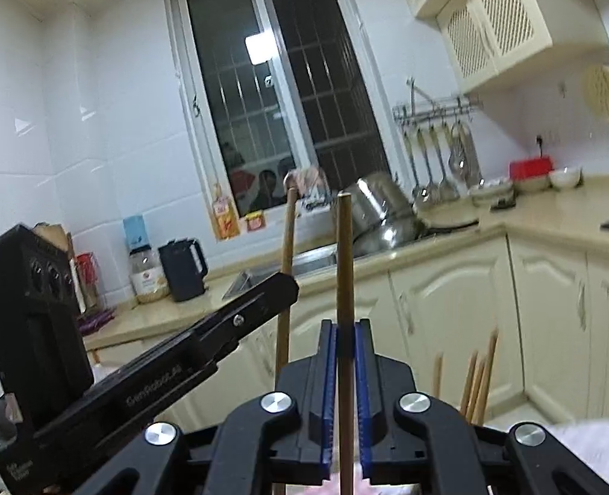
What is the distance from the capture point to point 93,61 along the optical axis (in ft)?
5.001

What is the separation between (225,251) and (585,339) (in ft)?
4.860

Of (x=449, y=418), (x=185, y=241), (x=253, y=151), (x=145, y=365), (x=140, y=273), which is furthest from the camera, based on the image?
(x=253, y=151)

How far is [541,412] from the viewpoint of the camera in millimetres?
1118

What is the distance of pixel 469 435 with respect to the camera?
0.212 feet

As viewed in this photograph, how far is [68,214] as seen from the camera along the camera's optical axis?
146.1 centimetres

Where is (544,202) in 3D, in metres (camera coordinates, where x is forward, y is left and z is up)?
(1.213, -0.917, 0.172)

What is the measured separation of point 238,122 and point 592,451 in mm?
1790

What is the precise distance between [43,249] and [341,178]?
1.667 m

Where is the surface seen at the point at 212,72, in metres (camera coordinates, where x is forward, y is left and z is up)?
(1.682, 0.481, 0.867)

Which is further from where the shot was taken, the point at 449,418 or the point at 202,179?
the point at 202,179

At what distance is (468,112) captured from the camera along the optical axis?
161.1 cm

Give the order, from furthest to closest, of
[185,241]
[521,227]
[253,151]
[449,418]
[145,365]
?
[253,151] > [185,241] > [521,227] > [145,365] > [449,418]

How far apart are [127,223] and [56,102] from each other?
2.344 ft

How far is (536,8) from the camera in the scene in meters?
0.836

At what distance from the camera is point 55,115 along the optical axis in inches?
55.10

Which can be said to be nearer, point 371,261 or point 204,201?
point 371,261

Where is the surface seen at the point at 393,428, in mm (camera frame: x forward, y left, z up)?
(75, -19, -41)

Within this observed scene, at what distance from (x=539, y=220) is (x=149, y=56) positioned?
1.820m

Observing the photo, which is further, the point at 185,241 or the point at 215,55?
the point at 215,55

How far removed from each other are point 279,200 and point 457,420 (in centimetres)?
173.9

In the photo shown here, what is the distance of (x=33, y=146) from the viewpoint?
1.318m

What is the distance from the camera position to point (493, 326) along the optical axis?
1171 millimetres
